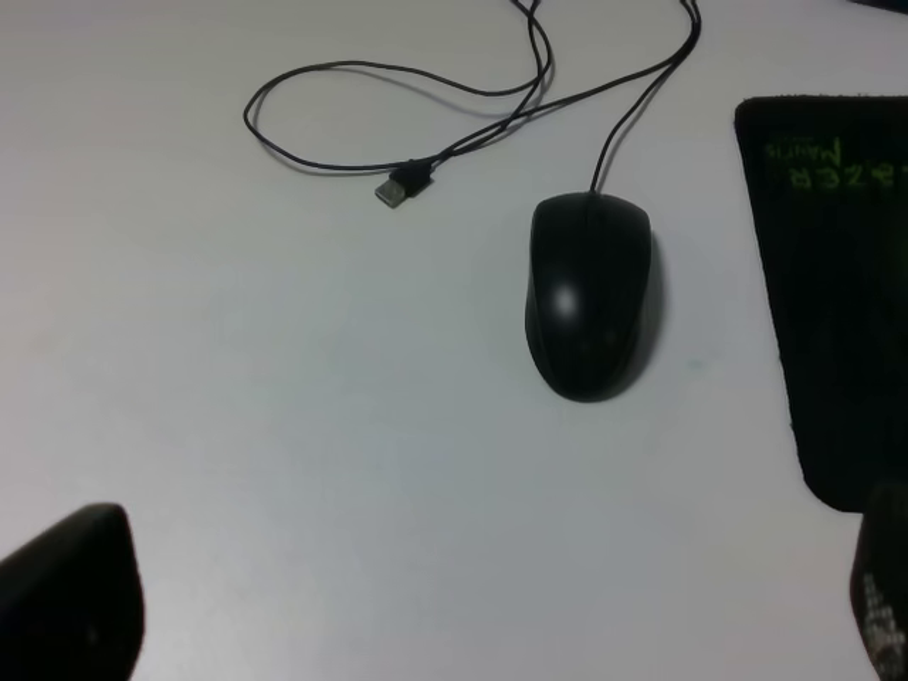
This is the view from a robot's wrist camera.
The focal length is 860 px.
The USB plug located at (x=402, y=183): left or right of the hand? left
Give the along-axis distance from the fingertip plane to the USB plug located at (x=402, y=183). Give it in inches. 14.0
